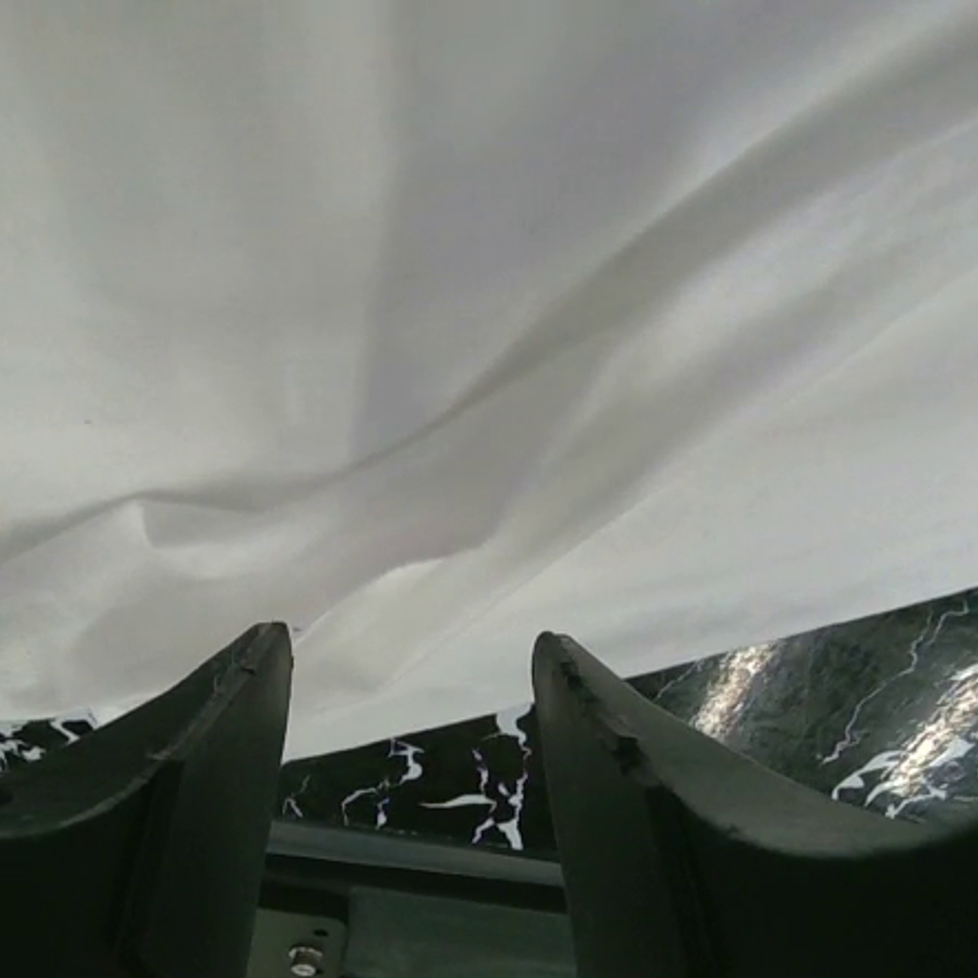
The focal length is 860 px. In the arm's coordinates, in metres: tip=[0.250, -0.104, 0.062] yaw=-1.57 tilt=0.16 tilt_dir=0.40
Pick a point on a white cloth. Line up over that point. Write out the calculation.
White cloth: at (672, 332)
Spot straight below the gripper: (428, 480)
Offset right in the picture ≈ 0.044 m
Offset up in the picture ≈ 0.038 m
Picture right, in the arm's axes = (cos(yaw), sin(yaw)) = (cos(-1.57), sin(-1.57)) = (0.001, -1.000)
Picture up, in the arm's axes = (-sin(yaw), cos(yaw)) = (1.000, 0.001)
Move = offset right × picture right + offset up × picture up = 0.044 × (0.001, -1.000) + 0.038 × (1.000, 0.001) = (0.038, -0.044) m
New position = tip + move = (0.250, -0.104) + (0.038, -0.044) = (0.288, -0.148) m
Distance to move = √(0.038² + (-0.044)²) = 0.058 m
Lined up before moving (within 0.02 m)? 0.058 ≥ 0.02, so no
